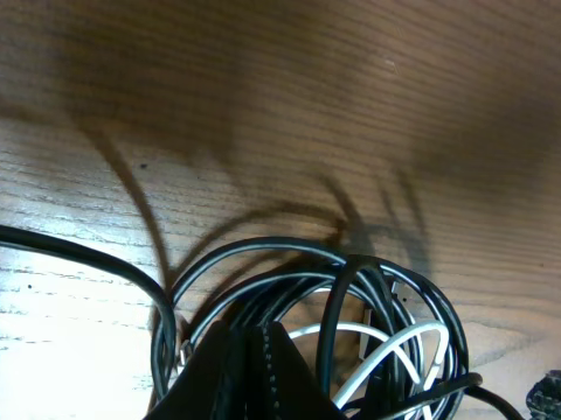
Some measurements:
1. From where this photo was taken, how far away is the surface at (x=254, y=91)?
[A] 351 mm [B] 133 mm [C] 216 mm
B
2. From where this photo was taken, how far away is the surface at (x=199, y=34)?
[A] 119 mm [B] 77 mm
A
3. From where this photo was taken, how far away is the surface at (x=95, y=29)?
[A] 107 mm [B] 307 mm [C] 181 mm
A
4. From where this photo was taken, how far away is the surface at (x=205, y=307)?
[A] 72 mm [B] 153 mm
B
5. From where this photo was taken, how far away is the surface at (x=195, y=120)?
[A] 61 mm [B] 128 mm
B
6. From where this photo was taken, how far away is the surface at (x=147, y=153)?
[A] 124 mm [B] 196 mm
A
7. At what distance from the camera does the surface at (x=497, y=113) appear?
[A] 270 mm [B] 184 mm
B
8. How far does the surface at (x=95, y=29) sit from the surface at (x=254, y=91)?
[A] 185 mm [B] 53 mm [C] 346 mm [D] 99 mm
B
